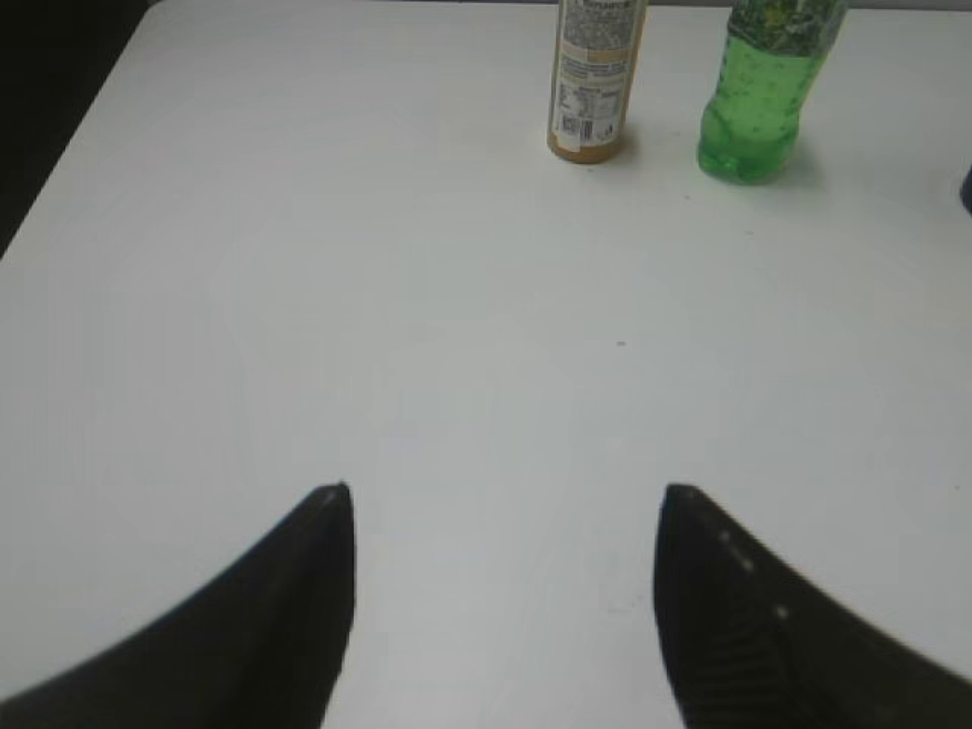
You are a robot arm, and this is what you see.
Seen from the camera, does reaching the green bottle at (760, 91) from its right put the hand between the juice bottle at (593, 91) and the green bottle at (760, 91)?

no

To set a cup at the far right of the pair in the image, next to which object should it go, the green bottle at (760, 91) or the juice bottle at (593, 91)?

the green bottle

